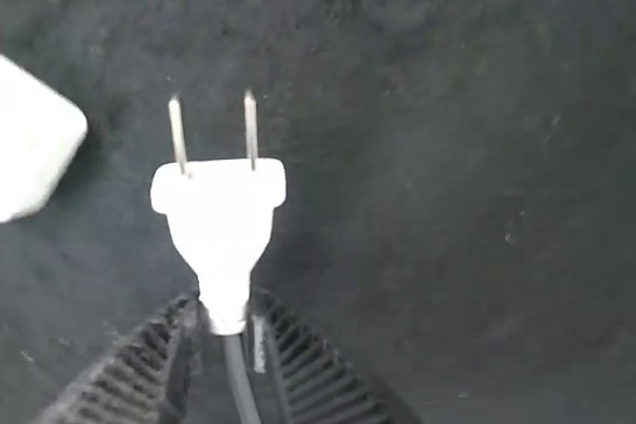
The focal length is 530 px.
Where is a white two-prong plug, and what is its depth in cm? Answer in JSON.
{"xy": [218, 203], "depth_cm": 10.9}
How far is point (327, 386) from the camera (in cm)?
9.5
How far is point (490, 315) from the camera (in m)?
0.150
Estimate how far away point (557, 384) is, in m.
0.156
